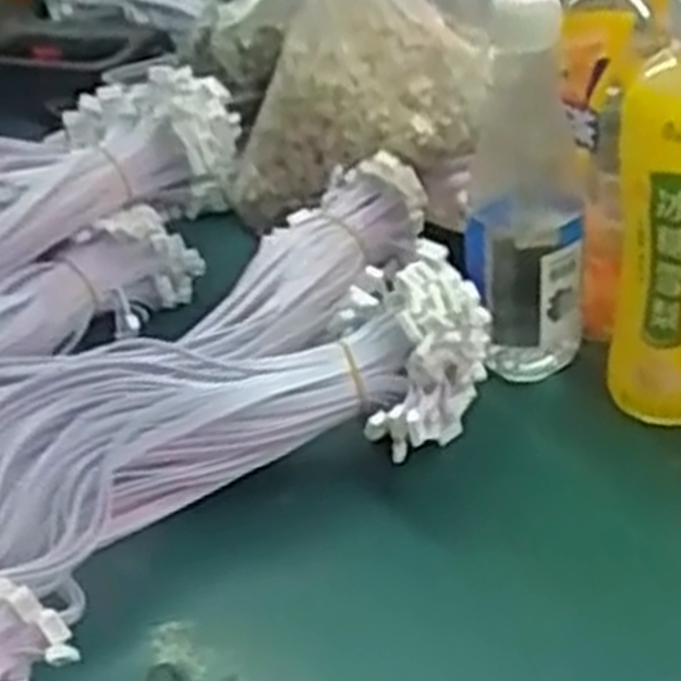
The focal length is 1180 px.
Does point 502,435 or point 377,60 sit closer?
point 502,435

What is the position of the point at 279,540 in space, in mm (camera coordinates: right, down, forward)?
(-27, 91, 540)

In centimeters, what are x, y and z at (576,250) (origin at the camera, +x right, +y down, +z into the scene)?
(11.8, -4.5, 58.9)

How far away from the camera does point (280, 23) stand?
0.814 meters

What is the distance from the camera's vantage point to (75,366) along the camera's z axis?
0.562 m

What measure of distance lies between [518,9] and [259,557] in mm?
273

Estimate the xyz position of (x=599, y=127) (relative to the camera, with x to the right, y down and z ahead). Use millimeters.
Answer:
(129, -106, 590)

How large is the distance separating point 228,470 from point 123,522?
51 millimetres

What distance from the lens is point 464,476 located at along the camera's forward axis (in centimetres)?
56.8

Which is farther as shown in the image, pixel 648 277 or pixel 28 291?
pixel 28 291

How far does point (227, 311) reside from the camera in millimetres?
662

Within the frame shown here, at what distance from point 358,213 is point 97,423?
0.734ft

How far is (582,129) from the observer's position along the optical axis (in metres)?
0.589

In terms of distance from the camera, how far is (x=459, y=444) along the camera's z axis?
0.584 meters

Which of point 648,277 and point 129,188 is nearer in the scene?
point 648,277

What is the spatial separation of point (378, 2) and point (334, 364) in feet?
1.073

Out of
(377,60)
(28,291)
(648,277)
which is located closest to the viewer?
(648,277)

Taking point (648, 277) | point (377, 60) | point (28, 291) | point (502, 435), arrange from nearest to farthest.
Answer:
point (648, 277)
point (502, 435)
point (28, 291)
point (377, 60)

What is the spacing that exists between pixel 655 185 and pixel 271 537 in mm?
233

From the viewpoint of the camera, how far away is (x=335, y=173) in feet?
2.377

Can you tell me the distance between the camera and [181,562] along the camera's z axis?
53.2 centimetres

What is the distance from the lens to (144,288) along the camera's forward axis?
0.715 meters

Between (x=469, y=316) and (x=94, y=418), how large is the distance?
0.171 metres
